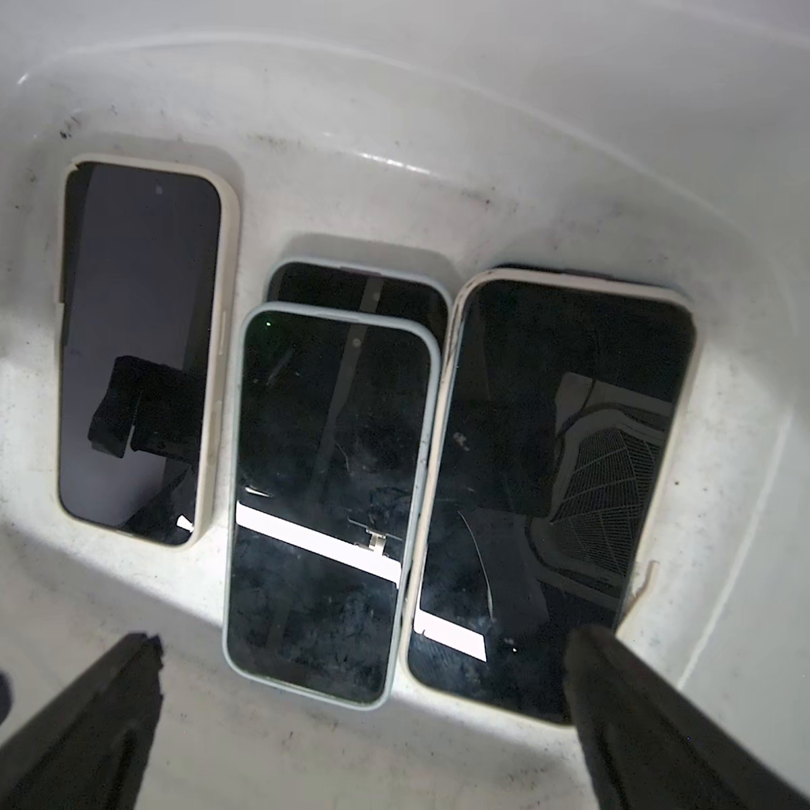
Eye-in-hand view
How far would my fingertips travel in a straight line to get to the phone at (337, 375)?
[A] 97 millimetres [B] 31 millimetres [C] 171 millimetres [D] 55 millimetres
[A] 97 millimetres
